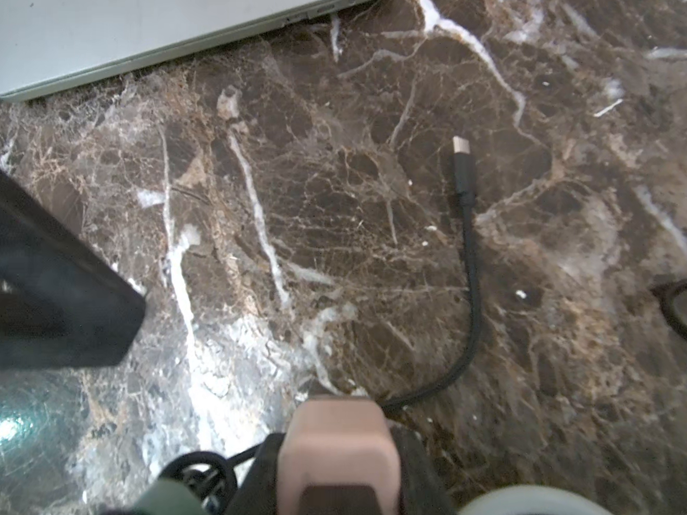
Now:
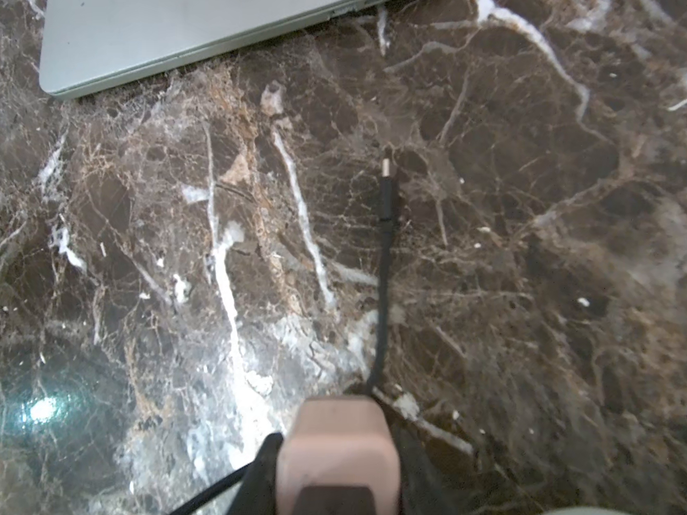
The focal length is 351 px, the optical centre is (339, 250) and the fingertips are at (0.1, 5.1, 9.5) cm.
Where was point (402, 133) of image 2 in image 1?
[354, 137]
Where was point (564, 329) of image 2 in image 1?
[504, 320]
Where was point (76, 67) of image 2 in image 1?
[23, 68]
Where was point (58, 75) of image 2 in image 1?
[4, 75]
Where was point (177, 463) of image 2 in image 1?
[132, 469]
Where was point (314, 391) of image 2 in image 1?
[270, 390]
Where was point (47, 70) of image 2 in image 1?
out of view
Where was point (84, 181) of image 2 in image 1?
[34, 186]
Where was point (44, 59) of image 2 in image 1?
out of view
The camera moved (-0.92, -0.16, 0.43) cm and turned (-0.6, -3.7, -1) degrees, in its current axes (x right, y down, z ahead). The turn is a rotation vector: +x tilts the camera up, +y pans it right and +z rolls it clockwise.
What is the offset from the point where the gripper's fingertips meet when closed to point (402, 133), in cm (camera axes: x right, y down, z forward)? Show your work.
In image 1: (354, 137)
Lens distortion: small
With the camera's turn undone = (354, 137) rotated by (0.6, 3.7, 1) degrees = (379, 133)
Parallax in x = 379 - 402 = -23 px
Pixels from centre = 379 - 339 = 40 px
Depth = (focal length × move right - pixels from centre × move ahead) / parallax = (351 × (-0.92) - 40 × 0.43) / (-23) = (-322.92 - 17.2) / (-23) = -340.12 / (-23) = 14.8 cm
Right of the camera ≈ 2.7 cm
Down from the camera ≈ -4.6 cm
Offset = (right, down, depth) - fingertips = (2.7, -4.6, 14.8) - (0.1, 5.1, 9.5) = (2.6, -9.7, 5.3) cm
Is that point where the fingertips would close? no
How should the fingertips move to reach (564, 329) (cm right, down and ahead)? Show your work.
In image 1: (504, 320)
Lens distortion: small
With the camera's turn undone = (504, 320) rotated by (0.6, 3.7, 1) degrees = (531, 322)
Parallax in x = 531 - 564 = -33 px
Pixels from centre = 531 - 339 = 192 px
Depth = (focal length × move right - pixels from centre × move ahead) / parallax = (351 × (-0.92) - 192 × 0.43) / (-33) = (-322.92 - 82.56) / (-33) = -405.48 / (-33) = 12.3 cm
Right of the camera ≈ 7.9 cm
Down from the camera ≈ 2.6 cm
Offset = (right, down, depth) - fingertips = (7.9, 2.6, 12.3) - (0.1, 5.1, 9.5) = (7.8, -2.5, 2.8) cm
Is that point where the fingertips would close? no
